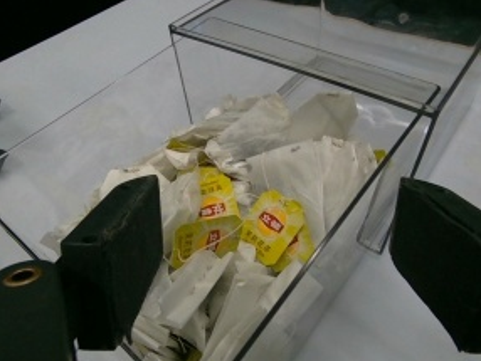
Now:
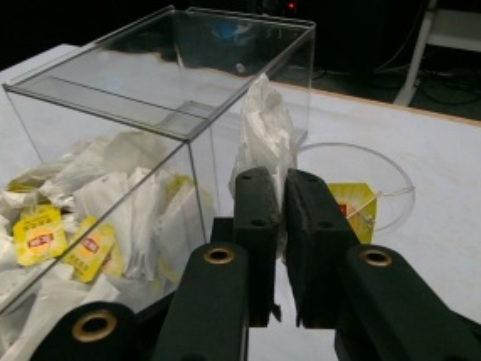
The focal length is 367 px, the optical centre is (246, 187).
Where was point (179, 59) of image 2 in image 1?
[322, 3]
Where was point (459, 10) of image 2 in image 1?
out of view
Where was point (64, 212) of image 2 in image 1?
[233, 179]
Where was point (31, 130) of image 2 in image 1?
[187, 79]
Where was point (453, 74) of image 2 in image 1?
out of view
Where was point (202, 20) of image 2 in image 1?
out of view
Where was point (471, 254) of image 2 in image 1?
out of view
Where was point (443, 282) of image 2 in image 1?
out of view
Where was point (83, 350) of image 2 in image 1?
on the gripper
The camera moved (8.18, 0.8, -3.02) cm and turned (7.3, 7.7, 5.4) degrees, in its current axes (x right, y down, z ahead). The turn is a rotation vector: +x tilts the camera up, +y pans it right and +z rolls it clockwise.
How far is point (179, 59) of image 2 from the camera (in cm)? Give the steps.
Same point in image 1: (322, 3)
Lens distortion: small
Without the rotation = (322, 3) rotated by (-7.3, -7.7, -5.4) degrees = (255, 57)
Disparity in x = 255 − 179 = 76 px
Pixels from centre = 255 − 246 = 9 px
Depth = (focal length × move right − pixels from centre × move ahead) ÷ disparity = (367 × 8.18 − 9 × (-3.02)) ÷ 76 = (3002.06 − (-27.18)) ÷ 76 = 3029.24 ÷ 76 = 39.9 cm
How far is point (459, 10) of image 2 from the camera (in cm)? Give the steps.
Same point in image 1: out of view, so can't triangulate
Depth ≈ 152.8 cm
